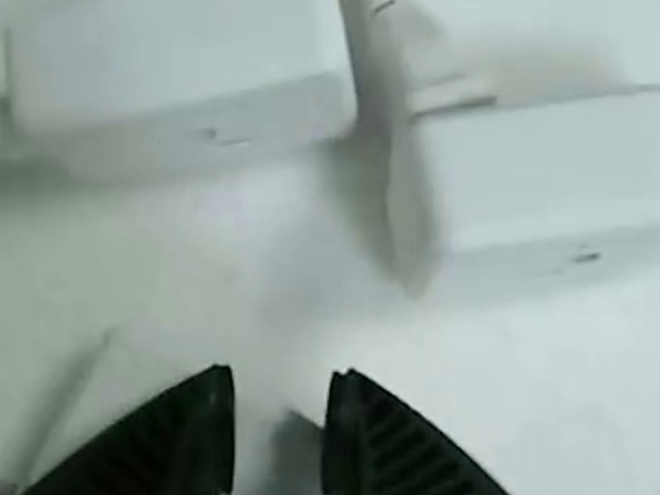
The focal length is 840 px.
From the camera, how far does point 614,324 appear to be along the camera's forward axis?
13.6cm

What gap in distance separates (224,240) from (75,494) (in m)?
0.05

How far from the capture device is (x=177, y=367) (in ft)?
0.45

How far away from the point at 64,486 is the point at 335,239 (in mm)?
57

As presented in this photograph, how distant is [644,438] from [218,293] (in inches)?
2.79

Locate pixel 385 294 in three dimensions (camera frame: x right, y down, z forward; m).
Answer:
(0.009, 0.008, 0.137)

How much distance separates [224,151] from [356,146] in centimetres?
2.1

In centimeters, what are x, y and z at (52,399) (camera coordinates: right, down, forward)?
(-4.6, 2.5, 13.5)

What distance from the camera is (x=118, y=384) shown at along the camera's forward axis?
0.14m

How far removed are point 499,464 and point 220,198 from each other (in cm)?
6.2

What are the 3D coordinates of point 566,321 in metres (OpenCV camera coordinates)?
(0.037, 0.012, 0.136)

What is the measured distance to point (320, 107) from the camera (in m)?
0.13

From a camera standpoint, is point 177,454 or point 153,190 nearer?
point 177,454

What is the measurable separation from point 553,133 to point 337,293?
4.1 centimetres

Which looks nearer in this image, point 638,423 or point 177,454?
point 177,454

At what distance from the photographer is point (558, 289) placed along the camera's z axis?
13.6cm

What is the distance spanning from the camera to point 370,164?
138 millimetres

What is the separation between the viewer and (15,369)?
135mm

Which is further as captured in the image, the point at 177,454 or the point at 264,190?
the point at 264,190

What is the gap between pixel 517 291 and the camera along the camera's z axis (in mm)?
134

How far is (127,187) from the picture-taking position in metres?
0.14
